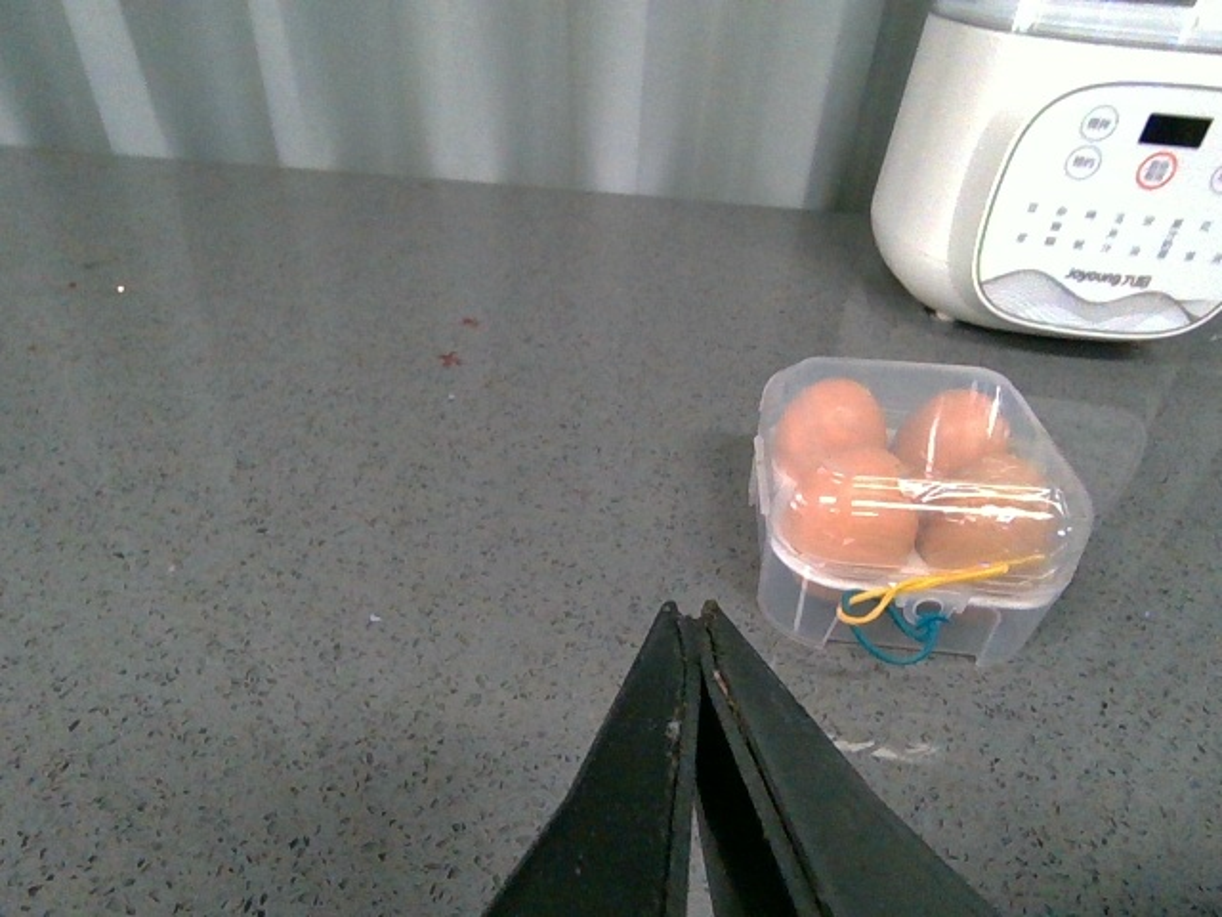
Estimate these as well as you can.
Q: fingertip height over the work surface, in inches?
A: 4.6
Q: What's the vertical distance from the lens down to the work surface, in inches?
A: 7.5
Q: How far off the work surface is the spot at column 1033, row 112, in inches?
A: 5.3
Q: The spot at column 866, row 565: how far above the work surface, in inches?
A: 1.5
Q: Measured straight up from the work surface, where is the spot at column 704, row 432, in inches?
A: 0.0
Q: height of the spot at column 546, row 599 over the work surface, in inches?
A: 0.0
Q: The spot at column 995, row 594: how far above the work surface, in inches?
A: 1.2
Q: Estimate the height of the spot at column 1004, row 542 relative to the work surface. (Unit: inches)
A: 1.9
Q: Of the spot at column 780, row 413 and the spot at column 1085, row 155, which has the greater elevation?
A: spot at column 1085, row 155
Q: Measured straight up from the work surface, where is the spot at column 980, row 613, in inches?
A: 0.9
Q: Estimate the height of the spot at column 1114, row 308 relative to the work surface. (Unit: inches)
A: 1.5
